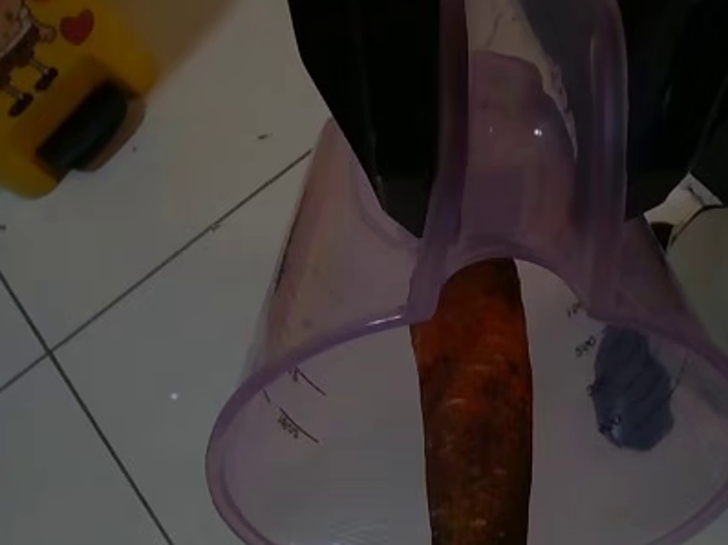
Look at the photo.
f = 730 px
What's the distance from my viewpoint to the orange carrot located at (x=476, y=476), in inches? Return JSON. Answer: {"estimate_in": 4.0}
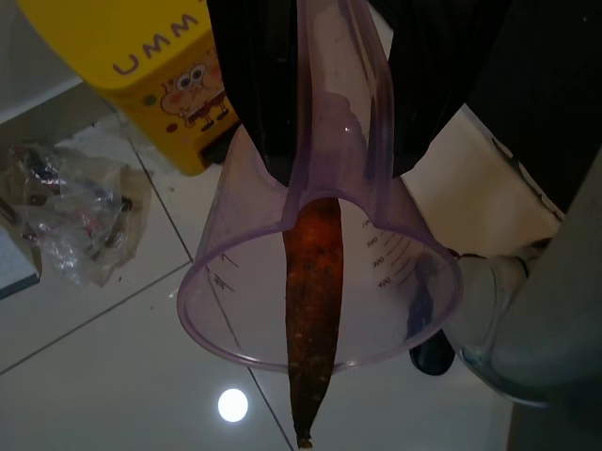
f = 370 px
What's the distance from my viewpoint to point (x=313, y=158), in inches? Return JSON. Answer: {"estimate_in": 3.4}
